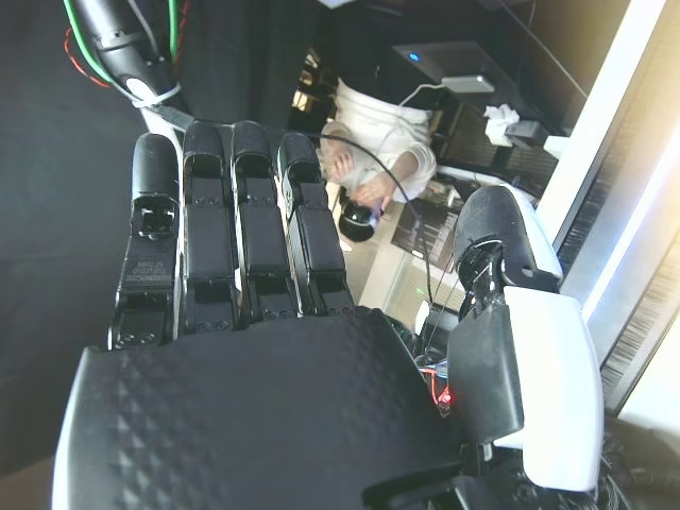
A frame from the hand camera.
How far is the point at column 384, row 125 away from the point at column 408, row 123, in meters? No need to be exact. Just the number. 0.1
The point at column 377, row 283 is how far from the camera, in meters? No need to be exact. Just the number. 2.4
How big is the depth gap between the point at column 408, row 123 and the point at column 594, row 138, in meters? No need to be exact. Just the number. 1.0
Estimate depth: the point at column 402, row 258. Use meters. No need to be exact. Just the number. 2.2
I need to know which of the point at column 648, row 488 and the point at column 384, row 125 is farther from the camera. point at column 384, row 125
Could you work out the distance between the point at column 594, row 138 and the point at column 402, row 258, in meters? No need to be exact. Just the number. 1.8
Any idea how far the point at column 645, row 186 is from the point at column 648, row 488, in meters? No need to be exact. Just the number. 0.3
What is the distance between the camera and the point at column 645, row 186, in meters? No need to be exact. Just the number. 0.4
